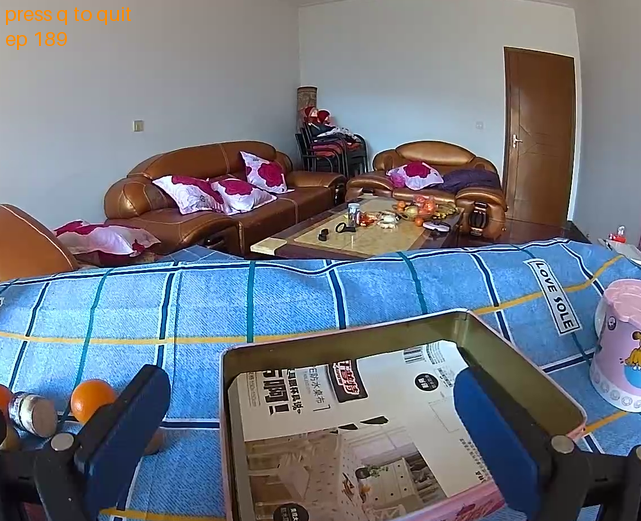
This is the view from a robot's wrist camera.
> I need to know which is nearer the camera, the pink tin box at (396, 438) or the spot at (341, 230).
It's the pink tin box at (396, 438).
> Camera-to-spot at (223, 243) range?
201.9 centimeters from the camera.
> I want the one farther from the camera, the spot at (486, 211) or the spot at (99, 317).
I'd go with the spot at (486, 211).
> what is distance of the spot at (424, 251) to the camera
I'd say 36.4 centimeters.
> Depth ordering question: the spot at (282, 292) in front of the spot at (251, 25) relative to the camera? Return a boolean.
true
